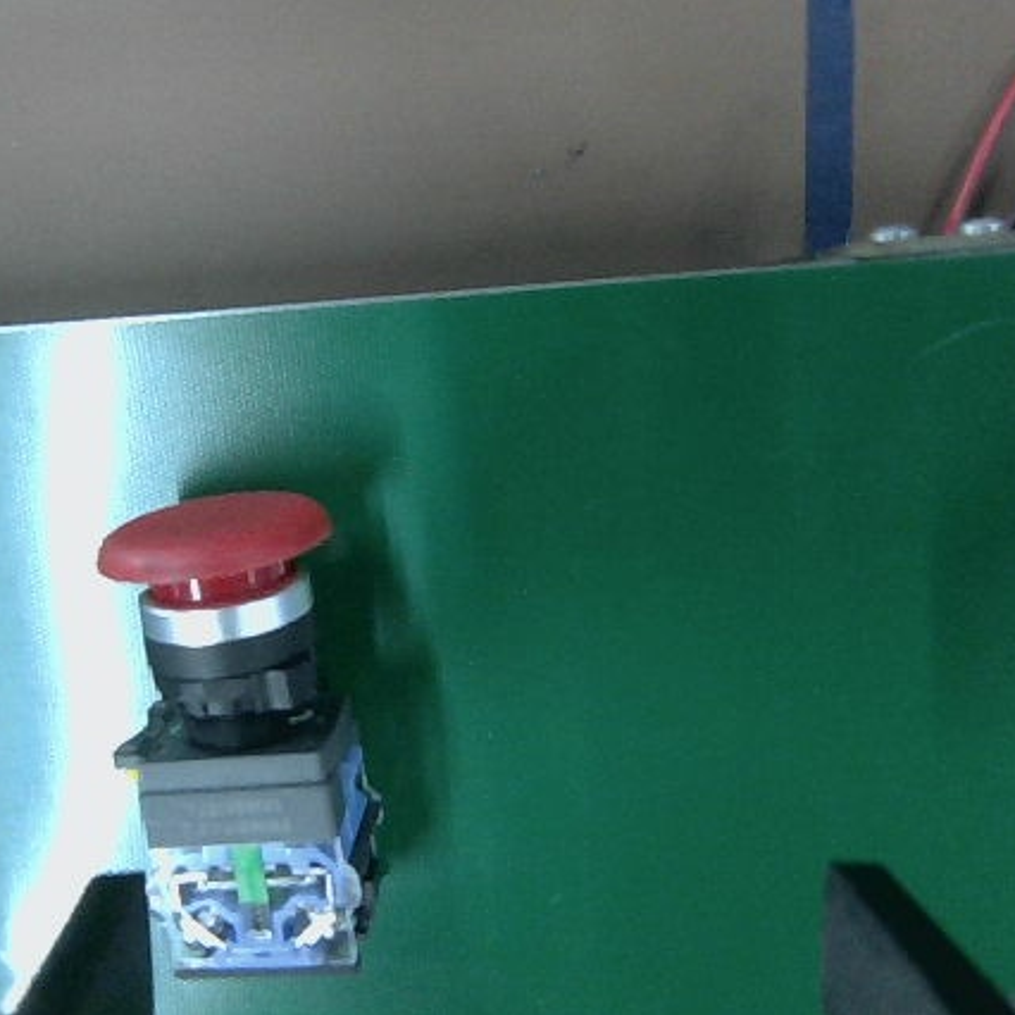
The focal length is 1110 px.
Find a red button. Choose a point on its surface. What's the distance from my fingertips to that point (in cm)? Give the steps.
Where the fingertips would meet: at (479, 892), depth ≈ 16.0 cm
Red button: at (206, 551), depth ≈ 17.7 cm
Forward = object depth - fingertip depth = 17.7 - 16.0 = 1.7 cm
Right of the fingertips ≈ -4.2 cm
Down from the fingertips ≈ -4.8 cm
Distance = √(forward² + right² + down²) = √(1.7² + (-4.2)² + (-4.8)²) = 6.6 cm
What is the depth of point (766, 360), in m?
0.189
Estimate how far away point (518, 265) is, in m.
0.261
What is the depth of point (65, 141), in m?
0.270
